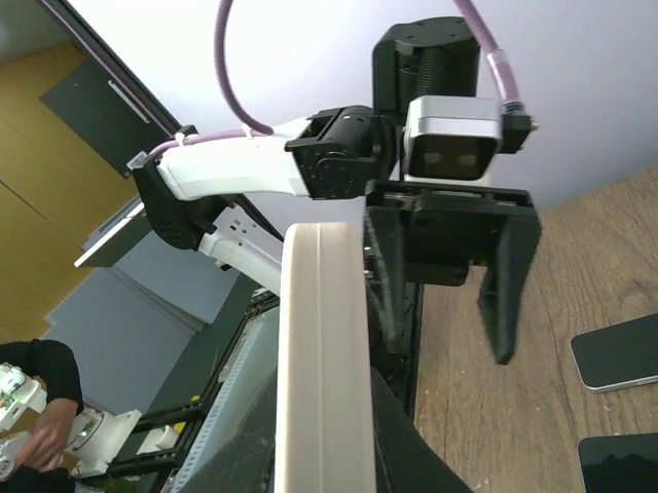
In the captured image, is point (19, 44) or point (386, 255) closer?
point (386, 255)

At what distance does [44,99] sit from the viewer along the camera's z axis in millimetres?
823

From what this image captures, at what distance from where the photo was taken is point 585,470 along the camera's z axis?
0.352 m

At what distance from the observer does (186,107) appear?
75.9 centimetres

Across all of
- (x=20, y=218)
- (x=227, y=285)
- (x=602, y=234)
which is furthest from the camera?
(x=227, y=285)

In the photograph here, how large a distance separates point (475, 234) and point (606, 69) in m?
0.513

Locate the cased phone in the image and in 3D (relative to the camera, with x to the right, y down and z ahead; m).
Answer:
(621, 352), at (0.300, 0.109, 0.405)

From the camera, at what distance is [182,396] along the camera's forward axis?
287.2 cm

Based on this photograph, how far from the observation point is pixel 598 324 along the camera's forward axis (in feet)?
1.470

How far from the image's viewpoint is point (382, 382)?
81mm

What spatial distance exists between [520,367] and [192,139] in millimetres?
456

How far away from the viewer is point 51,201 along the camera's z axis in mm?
3116

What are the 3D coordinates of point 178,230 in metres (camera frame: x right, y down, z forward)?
(-0.178, -0.019, 0.479)

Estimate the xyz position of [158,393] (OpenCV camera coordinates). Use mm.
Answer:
(-1350, 1185, 3197)

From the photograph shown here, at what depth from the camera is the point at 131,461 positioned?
34.04 inches

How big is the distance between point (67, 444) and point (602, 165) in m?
1.229

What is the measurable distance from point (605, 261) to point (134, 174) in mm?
574

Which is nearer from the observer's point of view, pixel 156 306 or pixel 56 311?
pixel 56 311
